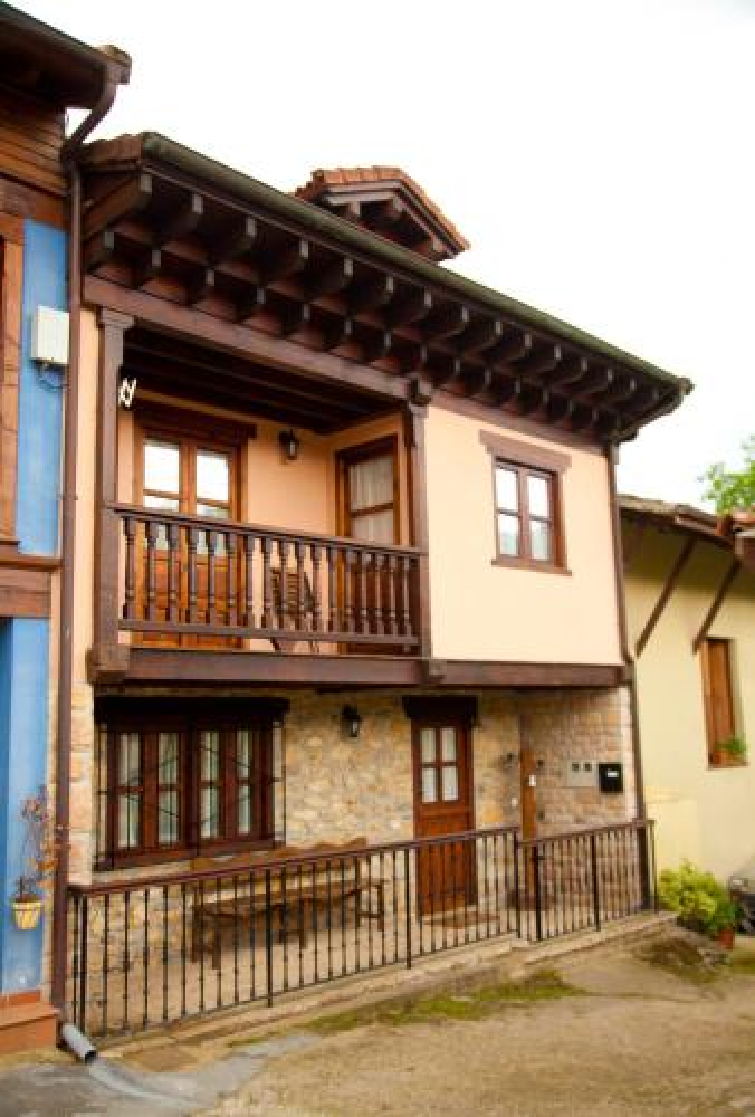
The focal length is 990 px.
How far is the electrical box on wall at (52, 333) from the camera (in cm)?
653.5
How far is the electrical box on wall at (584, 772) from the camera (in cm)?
1112.1
